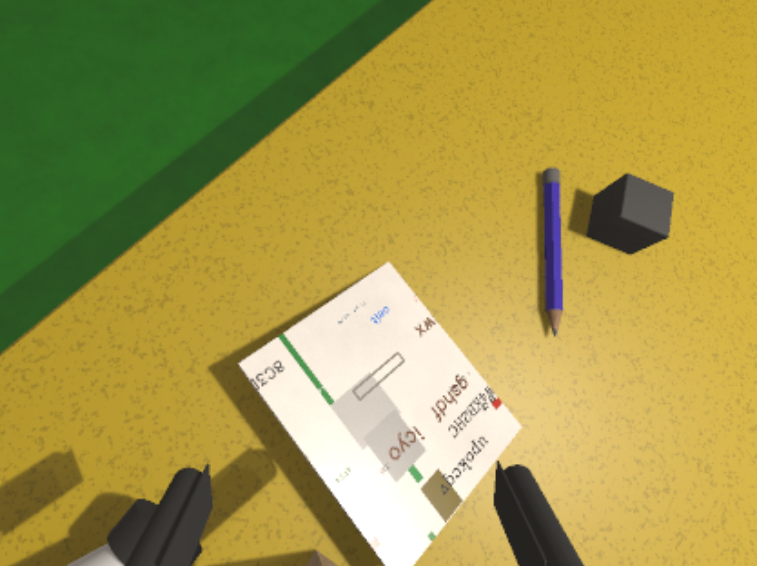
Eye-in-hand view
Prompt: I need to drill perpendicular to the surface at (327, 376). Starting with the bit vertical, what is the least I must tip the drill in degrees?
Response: ~15 degrees

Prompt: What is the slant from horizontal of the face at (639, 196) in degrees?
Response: ~0 degrees

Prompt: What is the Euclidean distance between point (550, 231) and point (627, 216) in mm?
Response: ~37 mm

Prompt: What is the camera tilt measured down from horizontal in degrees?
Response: ~69 degrees

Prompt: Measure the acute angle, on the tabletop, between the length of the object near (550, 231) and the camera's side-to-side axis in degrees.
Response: ~84 degrees

